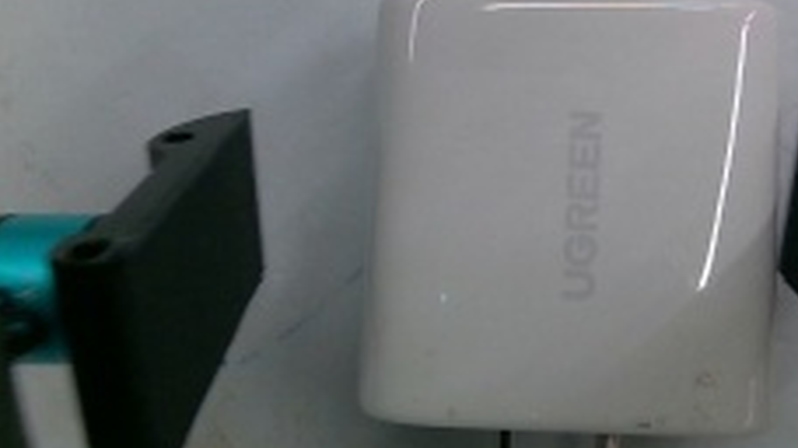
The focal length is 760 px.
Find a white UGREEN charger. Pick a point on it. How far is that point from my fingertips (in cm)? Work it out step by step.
Where the fingertips would meet: pixel (520, 201), depth ≈ 11.4 cm
White UGREEN charger: pixel (572, 299), depth ≈ 8.1 cm
Ahead = object depth − fingertip depth = 8.1 − 11.4 = -3.3 cm
Right of the fingertips ≈ 0.3 cm
Down from the fingertips ≈ 0.8 cm
Straight-line distance = √(ahead² + right² + down²) = √((-3.3)² + 0.3² + 0.8²) = 3.4 cm
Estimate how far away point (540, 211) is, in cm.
8.2
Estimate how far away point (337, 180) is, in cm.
11.0
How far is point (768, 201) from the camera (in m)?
0.084
